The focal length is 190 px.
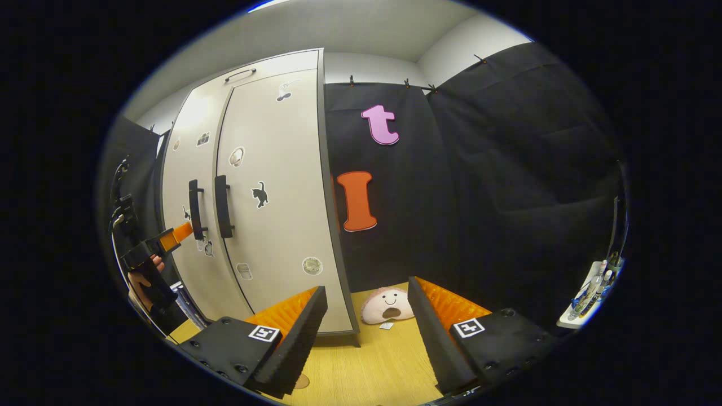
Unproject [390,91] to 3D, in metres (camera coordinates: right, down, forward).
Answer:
(0.177, -0.829, 0.901)

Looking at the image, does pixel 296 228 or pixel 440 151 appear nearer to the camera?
pixel 296 228

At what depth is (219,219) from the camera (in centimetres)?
28.4

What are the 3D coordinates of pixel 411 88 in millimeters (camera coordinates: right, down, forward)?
(329, -892, 917)

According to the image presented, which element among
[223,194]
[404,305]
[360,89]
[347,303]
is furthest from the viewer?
[360,89]

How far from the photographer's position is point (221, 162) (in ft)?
1.018

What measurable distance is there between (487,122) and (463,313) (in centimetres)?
94.6

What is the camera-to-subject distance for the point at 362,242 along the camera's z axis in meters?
0.886

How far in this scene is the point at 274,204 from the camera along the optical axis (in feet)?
1.119

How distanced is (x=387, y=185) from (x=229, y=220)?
2.404 ft

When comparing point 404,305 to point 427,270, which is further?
point 427,270

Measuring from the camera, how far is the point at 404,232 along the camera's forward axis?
913mm

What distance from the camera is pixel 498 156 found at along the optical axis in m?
0.624

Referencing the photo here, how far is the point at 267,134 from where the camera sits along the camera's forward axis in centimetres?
33.1

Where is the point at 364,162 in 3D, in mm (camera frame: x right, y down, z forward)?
(12, -252, 868)

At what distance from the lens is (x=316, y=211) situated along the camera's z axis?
0.359 metres

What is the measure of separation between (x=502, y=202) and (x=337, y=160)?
0.822m

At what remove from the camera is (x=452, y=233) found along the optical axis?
943mm

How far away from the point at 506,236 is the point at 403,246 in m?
0.540

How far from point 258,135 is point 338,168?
536 mm

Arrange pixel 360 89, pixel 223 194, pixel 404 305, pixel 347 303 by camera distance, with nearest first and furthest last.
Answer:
pixel 223 194 < pixel 347 303 < pixel 404 305 < pixel 360 89

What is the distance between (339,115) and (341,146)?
217 millimetres

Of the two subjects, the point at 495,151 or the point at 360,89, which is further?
the point at 360,89
